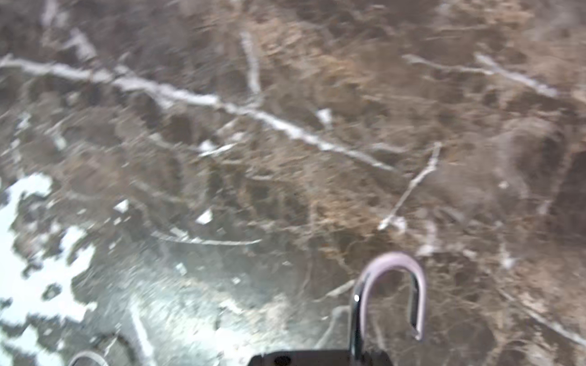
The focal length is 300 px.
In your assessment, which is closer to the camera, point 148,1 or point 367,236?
point 367,236

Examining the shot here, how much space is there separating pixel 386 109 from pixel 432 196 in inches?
2.06

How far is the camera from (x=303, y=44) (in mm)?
177

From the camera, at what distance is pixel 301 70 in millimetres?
177

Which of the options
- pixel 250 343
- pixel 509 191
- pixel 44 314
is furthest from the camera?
pixel 44 314

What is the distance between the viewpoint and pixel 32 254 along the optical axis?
203mm

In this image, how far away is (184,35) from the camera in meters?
0.188

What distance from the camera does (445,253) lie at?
16.3 centimetres

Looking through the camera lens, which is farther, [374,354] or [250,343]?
[250,343]

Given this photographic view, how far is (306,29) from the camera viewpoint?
6.94 inches

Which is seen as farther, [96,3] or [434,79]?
[96,3]

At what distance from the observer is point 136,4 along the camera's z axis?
0.632ft

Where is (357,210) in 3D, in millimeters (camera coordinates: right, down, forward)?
(37, 15, 171)

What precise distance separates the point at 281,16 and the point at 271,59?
2.3cm

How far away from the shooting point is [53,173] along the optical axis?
201 mm

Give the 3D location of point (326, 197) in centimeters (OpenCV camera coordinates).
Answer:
(2.0, 0.8, 17.4)

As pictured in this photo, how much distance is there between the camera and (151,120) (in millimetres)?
191

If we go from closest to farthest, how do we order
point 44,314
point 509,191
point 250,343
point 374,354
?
point 374,354
point 509,191
point 250,343
point 44,314

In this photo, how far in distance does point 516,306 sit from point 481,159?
7.9 cm

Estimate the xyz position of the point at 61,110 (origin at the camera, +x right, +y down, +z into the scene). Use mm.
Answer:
(-141, -41, 200)

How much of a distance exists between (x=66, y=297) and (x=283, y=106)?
0.576 ft

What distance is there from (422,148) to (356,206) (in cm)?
4.8
